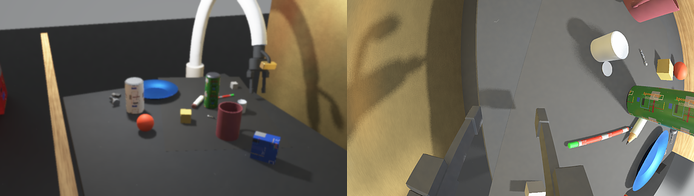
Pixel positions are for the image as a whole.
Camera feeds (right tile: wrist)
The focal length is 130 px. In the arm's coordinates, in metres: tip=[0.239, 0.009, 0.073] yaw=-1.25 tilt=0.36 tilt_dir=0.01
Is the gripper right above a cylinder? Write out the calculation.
Cylinder: at (610, 47)
Where the gripper would land: (507, 109)
Error right in the image ≈ 0.106 m
Error up in the image ≈ 0.077 m
Image right, in the arm's axes = (cos(yaw), sin(yaw)) = (cos(-1.25), sin(-1.25)) = (0.315, -0.949)
Image up, in the arm's axes = (-sin(yaw), cos(yaw)) = (0.949, 0.315)
Move = error right · image right + error up · image up = 0.106 · (0.315, -0.949) + 0.077 · (0.949, 0.315) = (0.106, -0.076) m
Goal = tip + move = (0.239, 0.009) + (0.106, -0.076) = (0.345, -0.067) m
Distance to move = √(0.106² + (-0.076)²) = 0.130 m
Lined up (within 0.02 m)? 0.130 ≥ 0.02, so no
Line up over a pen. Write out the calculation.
Pen: at (597, 138)
Where the gripper would land: (507, 109)
Error right in the image ≈ 0.127 m
Error up in the image ≈ -0.041 m
Image right, in the arm's axes = (cos(yaw), sin(yaw)) = (cos(-1.25), sin(-1.25)) = (0.315, -0.949)
Image up, in the arm's axes = (-sin(yaw), cos(yaw)) = (0.949, 0.315)
Move = error right · image right + error up · image up = 0.127 · (0.315, -0.949) + (-0.041) · (0.949, 0.315) = (0.001, -0.133) m
Goal = tip + move = (0.239, 0.009) + (0.001, -0.133) = (0.240, -0.124) m
Distance to move = √(0.001² + (-0.133)²) = 0.133 m
Lined up before moving (within 0.02 m)? 0.133 ≥ 0.02, so no
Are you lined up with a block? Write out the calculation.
Block: at (661, 69)
Where the gripper would land: (507, 109)
Error right in the image ≈ 0.325 m
Error up in the image ≈ 0.085 m
Image right, in the arm's axes = (cos(yaw), sin(yaw)) = (cos(-1.25), sin(-1.25)) = (0.315, -0.949)
Image up, in the arm's axes = (-sin(yaw), cos(yaw)) = (0.949, 0.315)
Move = error right · image right + error up · image up = 0.325 · (0.315, -0.949) + 0.085 · (0.949, 0.315) = (0.183, -0.282) m
Goal = tip + move = (0.239, 0.009) + (0.183, -0.282) = (0.422, -0.273) m
Distance to move = √(0.183² + (-0.282)²) = 0.336 m
Lined up (within 0.02 m)? 0.336 ≥ 0.02, so no
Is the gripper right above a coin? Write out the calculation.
Coin: at (607, 68)
Where the gripper would land: (507, 109)
Error right in the image ≈ 0.135 m
Error up in the image ≈ 0.058 m
Image right, in the arm's axes = (cos(yaw), sin(yaw)) = (cos(-1.25), sin(-1.25)) = (0.315, -0.949)
Image up, in the arm's axes = (-sin(yaw), cos(yaw)) = (0.949, 0.315)
Move = error right · image right + error up · image up = 0.135 · (0.315, -0.949) + 0.058 · (0.949, 0.315) = (0.098, -0.110) m
Goal = tip + move = (0.239, 0.009) + (0.098, -0.110) = (0.337, -0.101) m
Distance to move = √(0.098² + (-0.110)²) = 0.147 m
Lined up (within 0.02 m)? 0.147 ≥ 0.02, so no
